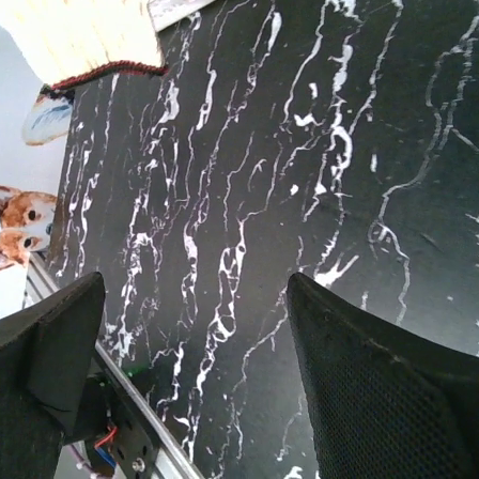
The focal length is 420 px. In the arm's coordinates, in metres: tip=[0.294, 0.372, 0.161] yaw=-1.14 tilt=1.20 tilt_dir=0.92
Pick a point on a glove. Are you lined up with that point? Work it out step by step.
Glove: at (77, 19)
Going straight down, the gripper lands at: (390, 278)
Error right in the picture ~ -0.075 m
Error up in the picture ~ 0.129 m
Picture right, in the arm's axes = (cos(yaw), sin(yaw)) = (cos(-1.14), sin(-1.14)) = (0.418, -0.909)
Picture up, in the arm's axes = (-sin(yaw), cos(yaw)) = (0.909, 0.418)
Move = error right * picture right + error up * picture up = -0.075 * (0.418, -0.909) + 0.129 * (0.909, 0.418) = (0.086, 0.122) m
Target = tip + move = (0.294, 0.372) + (0.086, 0.122) = (0.380, 0.494) m
Length of the move = sqrt(0.086**2 + 0.122**2) = 0.149 m
Lined up (within 0.02 m)? 0.149 >= 0.02, so no
